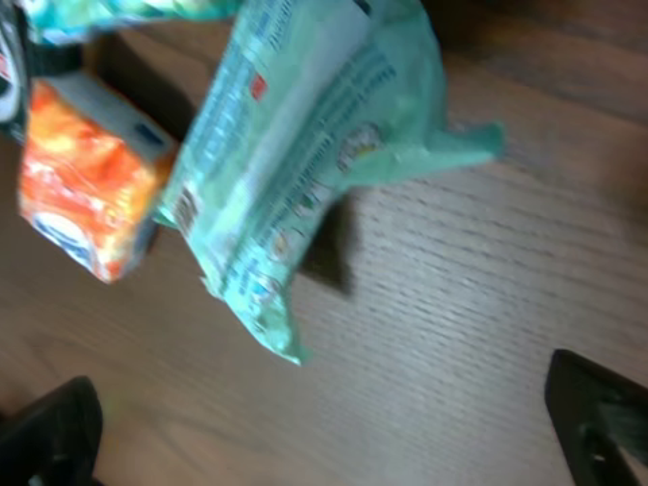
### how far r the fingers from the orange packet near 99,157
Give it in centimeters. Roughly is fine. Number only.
11

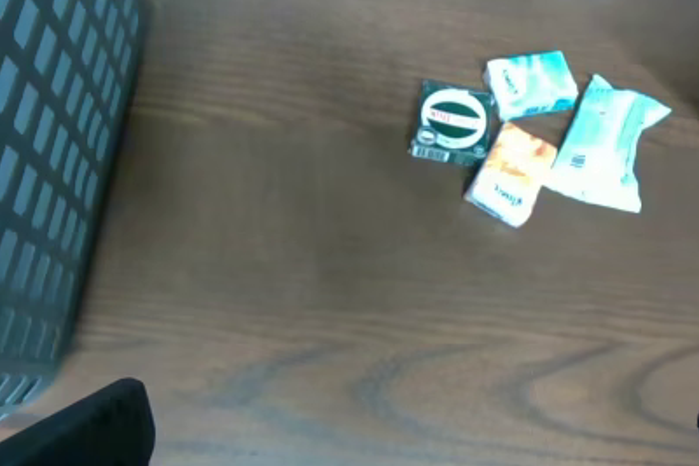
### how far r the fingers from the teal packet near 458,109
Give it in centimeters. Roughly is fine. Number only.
41

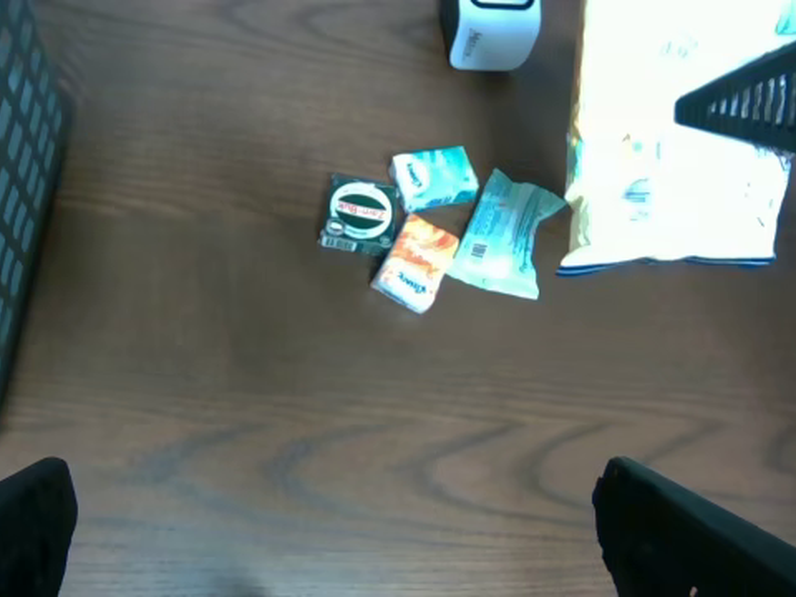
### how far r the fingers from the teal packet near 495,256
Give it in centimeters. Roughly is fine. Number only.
41

